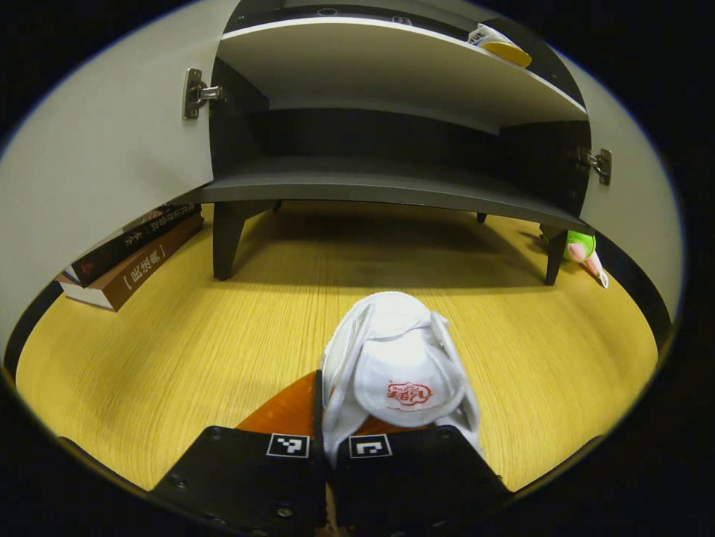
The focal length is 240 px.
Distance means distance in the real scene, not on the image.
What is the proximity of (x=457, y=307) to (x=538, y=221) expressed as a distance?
0.143 meters

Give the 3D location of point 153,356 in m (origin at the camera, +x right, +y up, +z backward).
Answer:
(-0.185, -0.093, -0.144)

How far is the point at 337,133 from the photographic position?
0.360 metres

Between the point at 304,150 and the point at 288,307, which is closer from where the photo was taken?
the point at 288,307

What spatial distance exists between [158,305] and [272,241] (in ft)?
0.629

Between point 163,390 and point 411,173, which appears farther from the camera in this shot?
point 411,173

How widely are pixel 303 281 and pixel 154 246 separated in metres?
0.239

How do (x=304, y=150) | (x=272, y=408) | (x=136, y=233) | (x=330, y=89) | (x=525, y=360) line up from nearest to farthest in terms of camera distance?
1. (x=272, y=408)
2. (x=525, y=360)
3. (x=136, y=233)
4. (x=330, y=89)
5. (x=304, y=150)

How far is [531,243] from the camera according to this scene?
397 millimetres

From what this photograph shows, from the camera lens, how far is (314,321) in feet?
0.687

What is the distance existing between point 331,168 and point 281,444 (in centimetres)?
27.5

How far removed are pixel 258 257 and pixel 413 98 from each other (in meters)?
0.394

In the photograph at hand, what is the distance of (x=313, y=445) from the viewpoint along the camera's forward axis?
0.061 m

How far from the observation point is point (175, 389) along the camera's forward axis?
0.408ft

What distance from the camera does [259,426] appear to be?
0.075 metres

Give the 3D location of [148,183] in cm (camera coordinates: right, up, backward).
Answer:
(-13.9, 6.7, -10.3)

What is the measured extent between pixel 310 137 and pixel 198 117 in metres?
0.267

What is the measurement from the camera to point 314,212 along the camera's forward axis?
43.7 centimetres

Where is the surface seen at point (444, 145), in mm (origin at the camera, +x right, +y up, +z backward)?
(171, 265, -377)

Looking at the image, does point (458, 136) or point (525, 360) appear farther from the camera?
point (458, 136)

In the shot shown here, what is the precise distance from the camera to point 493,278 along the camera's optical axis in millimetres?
276

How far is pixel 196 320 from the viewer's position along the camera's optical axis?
19.3cm

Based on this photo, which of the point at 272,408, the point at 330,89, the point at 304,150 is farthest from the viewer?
the point at 304,150
